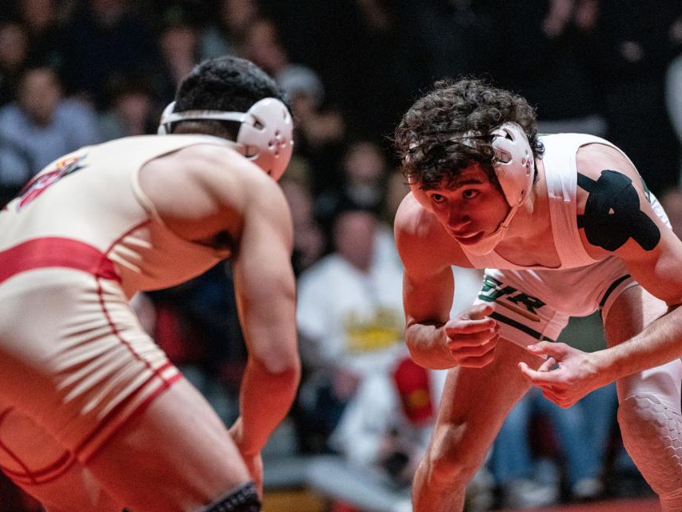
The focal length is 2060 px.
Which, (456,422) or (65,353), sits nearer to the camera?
(65,353)

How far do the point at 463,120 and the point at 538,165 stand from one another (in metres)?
0.36

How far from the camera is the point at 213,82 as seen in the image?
533 centimetres

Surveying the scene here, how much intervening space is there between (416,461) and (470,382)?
5143 millimetres

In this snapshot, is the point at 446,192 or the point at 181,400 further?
the point at 446,192

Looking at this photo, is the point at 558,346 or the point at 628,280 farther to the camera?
the point at 628,280

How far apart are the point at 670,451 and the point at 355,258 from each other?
6.99 metres

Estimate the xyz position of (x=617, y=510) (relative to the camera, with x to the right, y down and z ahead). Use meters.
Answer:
(1.44, 1.33, 10.72)

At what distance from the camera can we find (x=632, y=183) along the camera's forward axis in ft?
17.7

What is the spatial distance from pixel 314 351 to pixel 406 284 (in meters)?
6.12

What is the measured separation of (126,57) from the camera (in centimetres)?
1342

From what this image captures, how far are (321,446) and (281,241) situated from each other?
745 cm

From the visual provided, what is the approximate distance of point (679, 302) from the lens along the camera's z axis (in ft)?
17.4

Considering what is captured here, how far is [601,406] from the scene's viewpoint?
12161mm

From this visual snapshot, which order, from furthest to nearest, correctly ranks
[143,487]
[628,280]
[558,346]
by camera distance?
[628,280]
[558,346]
[143,487]

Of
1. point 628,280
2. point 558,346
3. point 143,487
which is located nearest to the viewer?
point 143,487

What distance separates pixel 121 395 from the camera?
425cm

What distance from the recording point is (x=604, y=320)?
20.1 ft

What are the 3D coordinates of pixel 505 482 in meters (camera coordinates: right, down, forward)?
(0.94, 1.29, 11.74)

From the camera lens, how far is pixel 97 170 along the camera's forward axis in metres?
4.65

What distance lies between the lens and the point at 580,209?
5.40 meters

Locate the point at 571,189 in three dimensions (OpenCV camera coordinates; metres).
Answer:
(0.61, -0.18, 5.41)

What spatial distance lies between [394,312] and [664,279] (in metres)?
6.88
